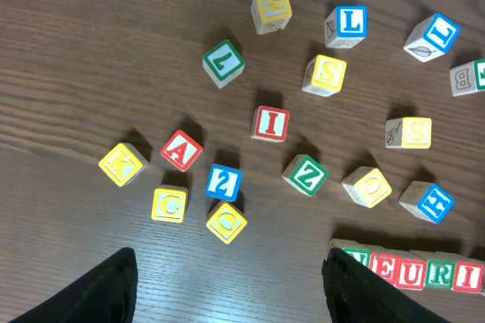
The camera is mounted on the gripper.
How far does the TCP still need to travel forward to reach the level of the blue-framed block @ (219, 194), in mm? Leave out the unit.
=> 164
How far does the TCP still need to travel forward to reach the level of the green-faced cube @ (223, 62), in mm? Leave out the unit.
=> 215
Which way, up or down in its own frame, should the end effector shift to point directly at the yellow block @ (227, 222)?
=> down
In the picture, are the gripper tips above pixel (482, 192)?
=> No
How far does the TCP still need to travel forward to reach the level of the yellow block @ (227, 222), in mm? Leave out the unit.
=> 153
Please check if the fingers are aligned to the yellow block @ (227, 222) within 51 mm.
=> No
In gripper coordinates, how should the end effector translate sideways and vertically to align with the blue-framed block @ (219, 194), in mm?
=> 8 to the left, 77 down
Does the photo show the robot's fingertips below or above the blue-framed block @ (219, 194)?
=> Below
